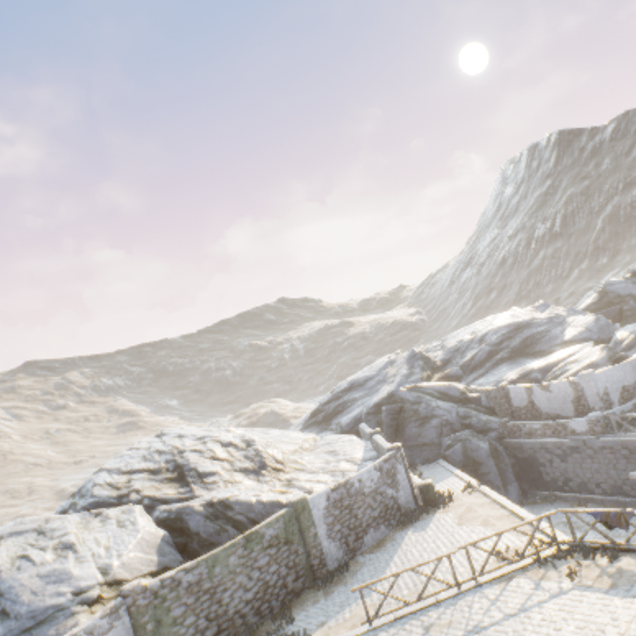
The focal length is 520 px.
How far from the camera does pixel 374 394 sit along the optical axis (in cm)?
4064

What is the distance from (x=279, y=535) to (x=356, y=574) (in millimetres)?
3283

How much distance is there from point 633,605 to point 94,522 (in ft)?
61.4

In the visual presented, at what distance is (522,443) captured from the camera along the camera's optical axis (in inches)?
1186

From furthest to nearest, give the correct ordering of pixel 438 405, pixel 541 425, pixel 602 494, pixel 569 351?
pixel 569 351, pixel 438 405, pixel 541 425, pixel 602 494

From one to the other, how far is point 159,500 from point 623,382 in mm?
24619

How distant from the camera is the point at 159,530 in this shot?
2163 centimetres

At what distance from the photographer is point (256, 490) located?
2403 centimetres

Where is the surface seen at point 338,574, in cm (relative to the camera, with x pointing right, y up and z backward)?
(90, -988, -2039)

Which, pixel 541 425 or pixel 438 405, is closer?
pixel 541 425

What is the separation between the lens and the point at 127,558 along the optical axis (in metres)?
19.1

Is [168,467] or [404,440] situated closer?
[168,467]

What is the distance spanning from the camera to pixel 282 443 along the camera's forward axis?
36.2 meters

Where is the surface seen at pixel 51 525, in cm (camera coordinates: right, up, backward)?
(-988, -785, -2114)

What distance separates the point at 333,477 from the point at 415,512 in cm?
514

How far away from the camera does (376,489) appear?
23.2 meters

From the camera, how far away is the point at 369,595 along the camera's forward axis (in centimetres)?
1791

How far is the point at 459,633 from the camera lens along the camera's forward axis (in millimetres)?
13972

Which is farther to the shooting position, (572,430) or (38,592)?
(572,430)

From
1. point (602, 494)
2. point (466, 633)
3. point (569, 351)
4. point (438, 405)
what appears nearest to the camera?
point (466, 633)

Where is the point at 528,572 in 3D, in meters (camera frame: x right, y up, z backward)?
(6.52, -7.85, -15.67)

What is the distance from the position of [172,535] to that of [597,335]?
33.1m

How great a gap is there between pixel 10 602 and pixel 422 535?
1420cm
